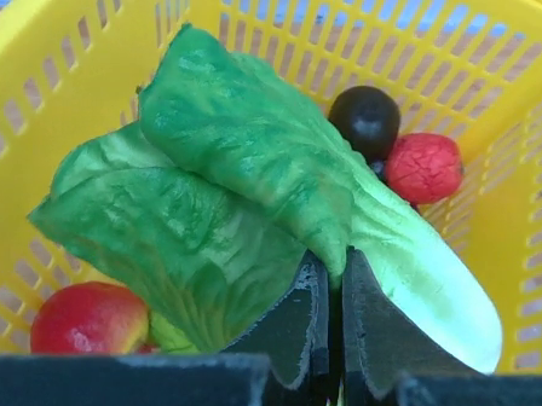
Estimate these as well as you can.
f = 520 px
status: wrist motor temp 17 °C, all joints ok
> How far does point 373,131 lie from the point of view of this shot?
About 424 millimetres.
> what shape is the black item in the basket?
It's round, like a ball.
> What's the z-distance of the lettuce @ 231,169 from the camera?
About 138 millimetres.
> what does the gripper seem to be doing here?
It looks like it's picking up or placing a leafy green vegetable in the basket.
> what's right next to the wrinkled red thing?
a dark round object
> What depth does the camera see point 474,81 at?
About 408 millimetres.
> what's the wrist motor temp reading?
The wrist motor is at 17 °C.
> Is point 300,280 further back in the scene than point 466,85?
No.
